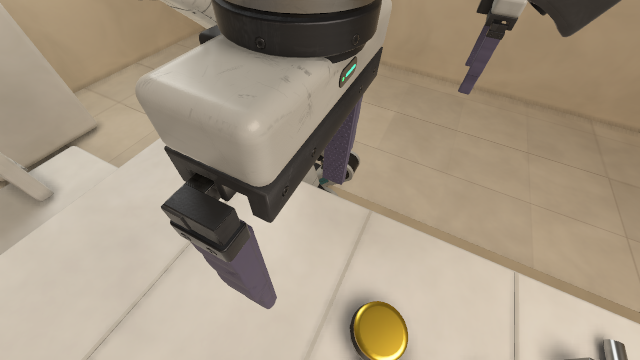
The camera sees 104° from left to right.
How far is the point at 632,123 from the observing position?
2096 mm

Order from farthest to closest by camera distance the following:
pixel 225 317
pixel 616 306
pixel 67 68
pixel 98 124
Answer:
pixel 67 68
pixel 98 124
pixel 616 306
pixel 225 317

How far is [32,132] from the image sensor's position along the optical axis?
1.578 metres

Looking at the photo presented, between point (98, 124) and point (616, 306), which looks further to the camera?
point (98, 124)

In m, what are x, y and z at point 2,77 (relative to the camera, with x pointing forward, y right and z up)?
(1.385, -1.744, 0.563)

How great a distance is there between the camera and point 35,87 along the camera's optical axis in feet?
4.973

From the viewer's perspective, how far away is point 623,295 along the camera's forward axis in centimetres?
127.7

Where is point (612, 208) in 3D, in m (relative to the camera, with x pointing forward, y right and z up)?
(1.616, 1.874, -0.183)

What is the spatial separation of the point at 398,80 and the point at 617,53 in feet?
5.095

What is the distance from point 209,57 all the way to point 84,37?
2.997 metres

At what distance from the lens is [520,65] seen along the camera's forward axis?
2.164 meters

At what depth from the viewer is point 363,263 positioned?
1.885 ft

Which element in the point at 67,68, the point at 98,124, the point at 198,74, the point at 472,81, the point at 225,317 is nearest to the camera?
the point at 198,74

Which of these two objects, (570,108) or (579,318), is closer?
(579,318)

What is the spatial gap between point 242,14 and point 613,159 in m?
2.890

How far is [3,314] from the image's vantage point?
0.485 metres

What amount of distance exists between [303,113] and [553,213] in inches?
82.73

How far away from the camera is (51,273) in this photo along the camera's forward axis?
535 mm

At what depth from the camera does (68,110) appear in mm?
1699

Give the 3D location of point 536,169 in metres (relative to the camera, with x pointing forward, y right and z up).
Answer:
(1.807, 1.551, 0.075)

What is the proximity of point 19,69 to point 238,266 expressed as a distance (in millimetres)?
2229

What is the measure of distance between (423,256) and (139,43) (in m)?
3.153

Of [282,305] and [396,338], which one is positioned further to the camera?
[282,305]
